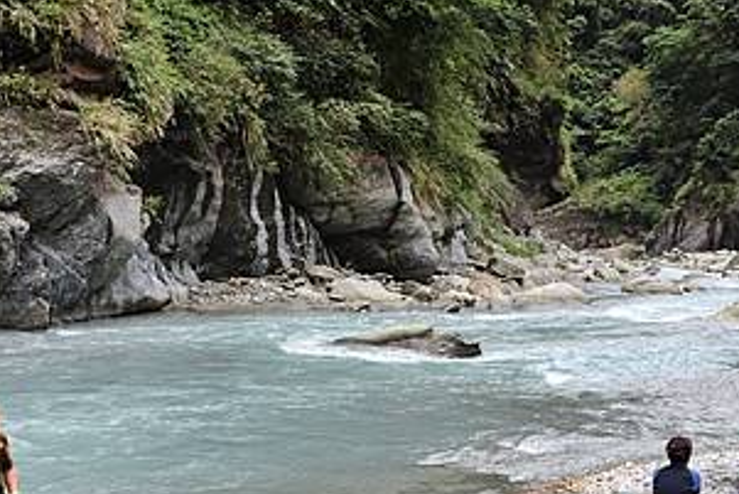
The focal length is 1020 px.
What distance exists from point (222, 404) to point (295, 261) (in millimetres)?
11042

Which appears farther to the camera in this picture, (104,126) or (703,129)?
(703,129)

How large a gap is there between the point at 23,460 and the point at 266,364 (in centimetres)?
513

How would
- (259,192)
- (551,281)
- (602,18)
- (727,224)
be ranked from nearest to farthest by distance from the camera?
(259,192), (551,281), (727,224), (602,18)

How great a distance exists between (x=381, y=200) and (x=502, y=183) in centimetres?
845

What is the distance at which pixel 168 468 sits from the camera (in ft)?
28.5

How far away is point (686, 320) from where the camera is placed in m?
20.1

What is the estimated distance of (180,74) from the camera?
742 inches

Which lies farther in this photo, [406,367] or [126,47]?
[126,47]

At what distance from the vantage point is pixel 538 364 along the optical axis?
14191mm

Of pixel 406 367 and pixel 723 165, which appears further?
pixel 723 165

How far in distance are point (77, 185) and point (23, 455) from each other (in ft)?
25.9

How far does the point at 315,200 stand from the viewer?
75.1 feet

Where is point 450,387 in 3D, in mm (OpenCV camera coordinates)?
(990, 1703, 12400)

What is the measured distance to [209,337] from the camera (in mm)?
15767

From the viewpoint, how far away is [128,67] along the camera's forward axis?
1771cm

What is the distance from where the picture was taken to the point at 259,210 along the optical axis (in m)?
21.3

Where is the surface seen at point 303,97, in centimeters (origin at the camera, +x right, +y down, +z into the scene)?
(-141, -322, 2203)

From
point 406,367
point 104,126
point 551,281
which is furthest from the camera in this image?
point 551,281

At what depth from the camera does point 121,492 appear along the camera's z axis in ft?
26.0

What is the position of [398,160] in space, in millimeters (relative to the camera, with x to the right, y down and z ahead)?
(733, -2110, 25084)

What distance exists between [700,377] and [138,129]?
9.85 m

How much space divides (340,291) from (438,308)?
2062 mm
